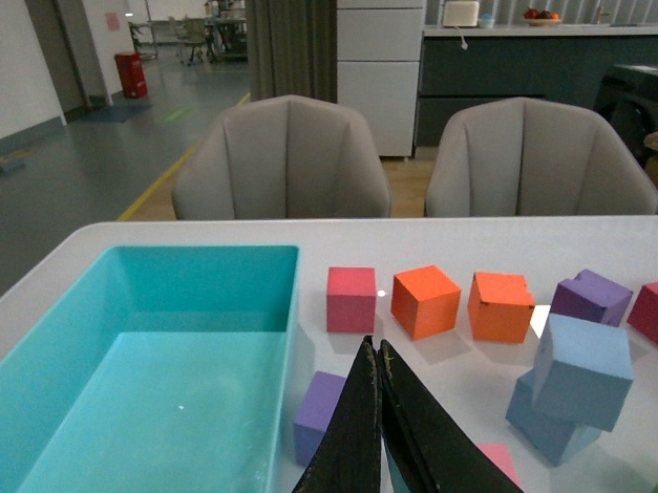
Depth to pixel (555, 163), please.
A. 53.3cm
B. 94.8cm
B.

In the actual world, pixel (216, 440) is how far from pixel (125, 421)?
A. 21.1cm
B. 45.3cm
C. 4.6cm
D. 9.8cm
D.

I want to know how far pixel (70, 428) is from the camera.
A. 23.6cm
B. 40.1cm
B.

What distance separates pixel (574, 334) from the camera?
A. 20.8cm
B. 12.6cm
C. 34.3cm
C.

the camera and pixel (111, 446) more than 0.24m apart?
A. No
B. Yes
B.

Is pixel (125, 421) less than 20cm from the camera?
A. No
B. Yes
A.

